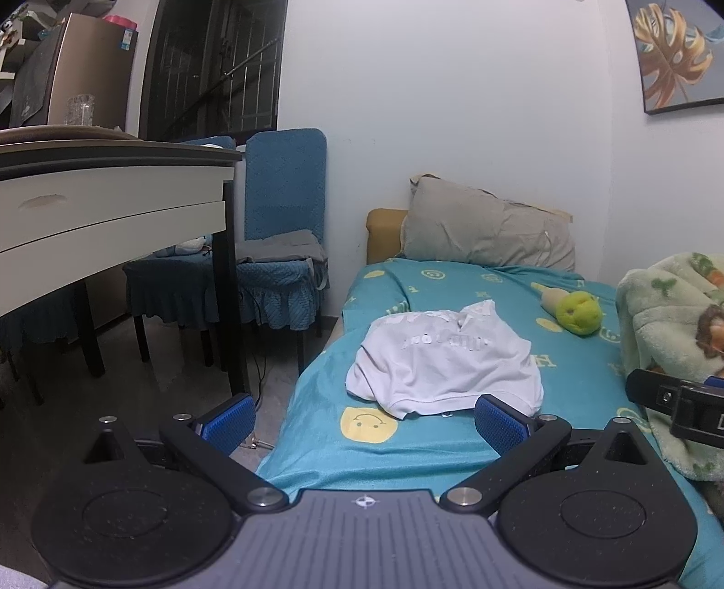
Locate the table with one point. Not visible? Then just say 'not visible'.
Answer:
(102, 216)
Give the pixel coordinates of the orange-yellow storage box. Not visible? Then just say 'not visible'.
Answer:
not visible
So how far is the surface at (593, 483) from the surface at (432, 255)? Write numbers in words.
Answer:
one thousand one hundred ninety millimetres
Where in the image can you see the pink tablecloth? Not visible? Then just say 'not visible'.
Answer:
not visible
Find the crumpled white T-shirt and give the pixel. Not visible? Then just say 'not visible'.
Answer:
(443, 363)
